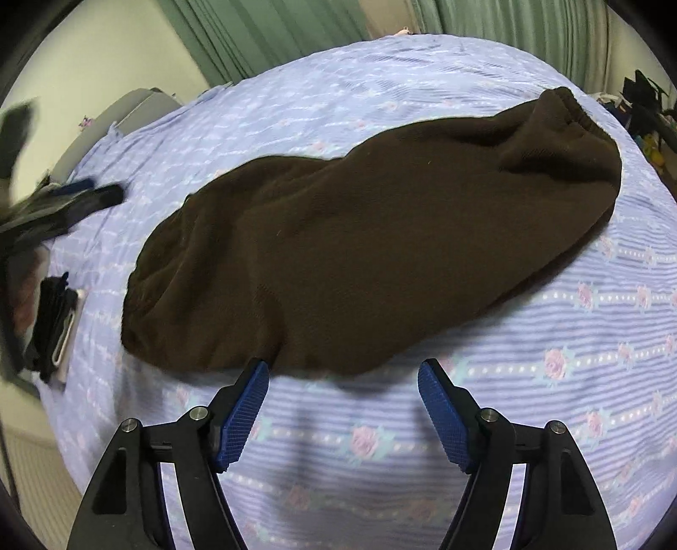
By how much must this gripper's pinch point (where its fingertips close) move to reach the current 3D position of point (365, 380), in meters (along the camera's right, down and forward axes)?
(0.013, 0.022, 0.034)

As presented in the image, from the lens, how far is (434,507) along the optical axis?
114mm

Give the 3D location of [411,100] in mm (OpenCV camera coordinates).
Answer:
(100, -282, 302)

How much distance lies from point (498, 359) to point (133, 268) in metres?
0.485

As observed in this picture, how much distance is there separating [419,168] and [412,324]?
0.121m

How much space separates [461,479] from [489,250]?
14.7cm

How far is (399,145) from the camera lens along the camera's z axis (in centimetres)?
18.6

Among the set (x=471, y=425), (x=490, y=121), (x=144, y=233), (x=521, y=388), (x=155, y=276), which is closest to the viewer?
(x=471, y=425)

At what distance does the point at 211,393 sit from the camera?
18.8 centimetres

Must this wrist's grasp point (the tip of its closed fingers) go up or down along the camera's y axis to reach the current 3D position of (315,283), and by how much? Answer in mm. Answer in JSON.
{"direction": "up", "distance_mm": 41}

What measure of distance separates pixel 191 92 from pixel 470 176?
2.550 meters

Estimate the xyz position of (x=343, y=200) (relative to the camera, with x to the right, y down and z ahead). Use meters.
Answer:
(0.000, -0.065, 0.179)

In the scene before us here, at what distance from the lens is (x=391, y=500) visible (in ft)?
0.405

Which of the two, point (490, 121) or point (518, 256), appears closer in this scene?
point (518, 256)

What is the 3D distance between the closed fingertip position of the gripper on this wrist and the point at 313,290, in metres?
0.052

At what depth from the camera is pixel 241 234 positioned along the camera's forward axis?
20.1cm

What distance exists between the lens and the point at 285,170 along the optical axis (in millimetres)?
214

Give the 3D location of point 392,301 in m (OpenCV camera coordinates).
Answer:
(0.028, 0.006, 0.147)

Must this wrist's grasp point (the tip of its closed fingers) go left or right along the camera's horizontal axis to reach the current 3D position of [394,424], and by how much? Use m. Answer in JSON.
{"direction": "right", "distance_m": 0.031}

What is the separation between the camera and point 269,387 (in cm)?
17.8

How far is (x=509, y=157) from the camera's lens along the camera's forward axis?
17.6cm

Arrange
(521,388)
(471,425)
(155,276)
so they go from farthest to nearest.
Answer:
1. (155,276)
2. (521,388)
3. (471,425)

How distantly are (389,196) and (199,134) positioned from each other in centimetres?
61.8

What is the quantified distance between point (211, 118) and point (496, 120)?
0.739 m

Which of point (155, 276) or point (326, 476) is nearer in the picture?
point (326, 476)

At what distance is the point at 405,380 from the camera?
157mm

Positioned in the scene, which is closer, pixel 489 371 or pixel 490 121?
pixel 489 371
